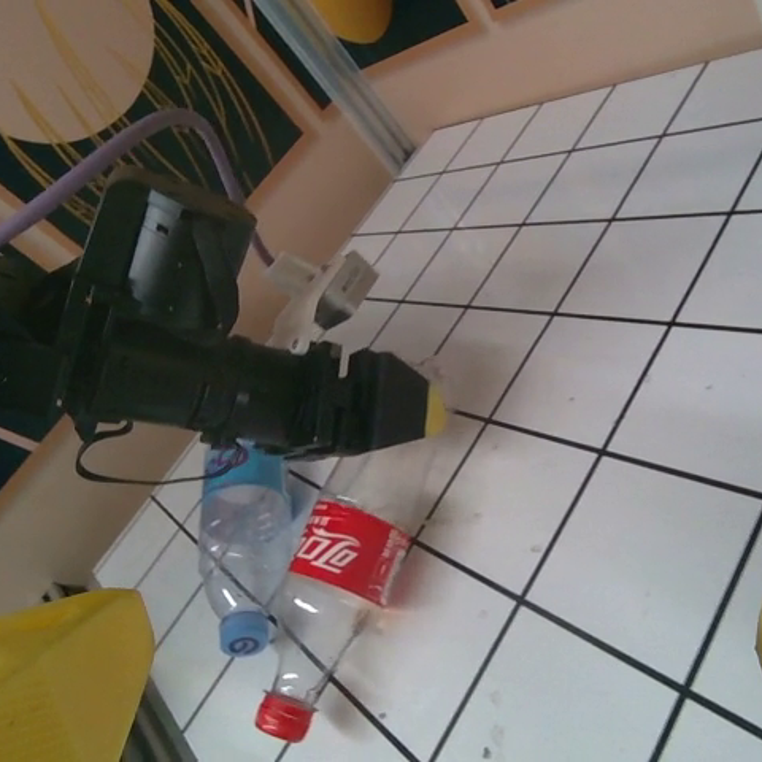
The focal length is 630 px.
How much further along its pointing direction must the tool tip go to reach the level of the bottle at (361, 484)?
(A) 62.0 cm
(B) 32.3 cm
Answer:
B
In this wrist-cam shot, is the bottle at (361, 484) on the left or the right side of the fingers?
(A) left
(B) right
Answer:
A
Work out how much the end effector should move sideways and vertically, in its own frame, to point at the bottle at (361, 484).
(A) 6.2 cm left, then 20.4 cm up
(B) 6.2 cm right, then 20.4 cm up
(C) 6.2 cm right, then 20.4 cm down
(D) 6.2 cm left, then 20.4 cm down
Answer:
D
